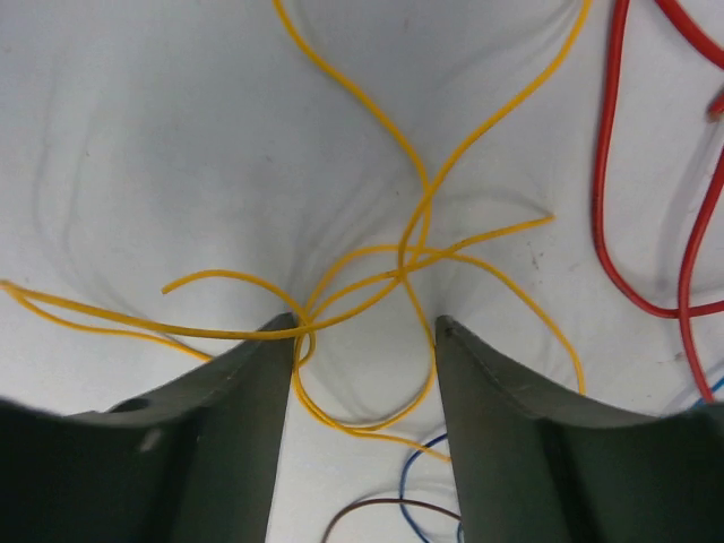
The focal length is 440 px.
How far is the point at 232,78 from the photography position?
4.63 inches

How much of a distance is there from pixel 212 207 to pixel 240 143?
0.022m

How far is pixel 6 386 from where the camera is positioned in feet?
0.537

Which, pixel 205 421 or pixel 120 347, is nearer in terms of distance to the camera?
pixel 205 421

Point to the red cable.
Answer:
[597,194]

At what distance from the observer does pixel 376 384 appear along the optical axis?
0.537 ft

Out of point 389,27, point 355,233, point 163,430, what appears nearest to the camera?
point 163,430

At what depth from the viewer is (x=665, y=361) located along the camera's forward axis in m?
0.160

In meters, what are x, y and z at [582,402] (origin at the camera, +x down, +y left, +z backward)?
(0.022, -0.038, -0.077)

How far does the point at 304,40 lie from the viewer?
114mm

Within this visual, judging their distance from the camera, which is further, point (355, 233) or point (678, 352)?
point (678, 352)

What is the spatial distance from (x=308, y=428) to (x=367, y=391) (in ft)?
0.097

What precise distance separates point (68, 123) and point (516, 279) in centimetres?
14.1

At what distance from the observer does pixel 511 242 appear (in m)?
0.139

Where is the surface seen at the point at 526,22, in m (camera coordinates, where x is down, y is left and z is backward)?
(-0.065, -0.041, -0.112)

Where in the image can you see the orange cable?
(403, 264)

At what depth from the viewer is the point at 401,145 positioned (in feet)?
0.412

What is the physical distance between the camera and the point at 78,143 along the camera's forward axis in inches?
4.90

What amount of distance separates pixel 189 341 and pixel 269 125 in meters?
0.081
